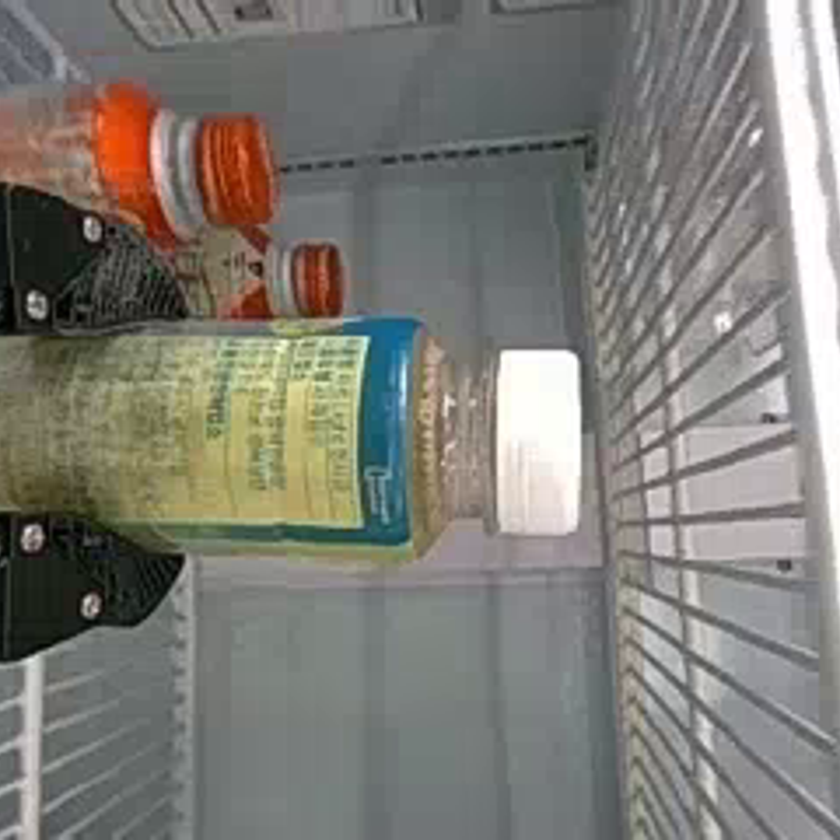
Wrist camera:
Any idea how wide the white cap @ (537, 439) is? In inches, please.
I'd put it at 0.7 in.

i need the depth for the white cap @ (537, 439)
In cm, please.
Depth: 15.4 cm.

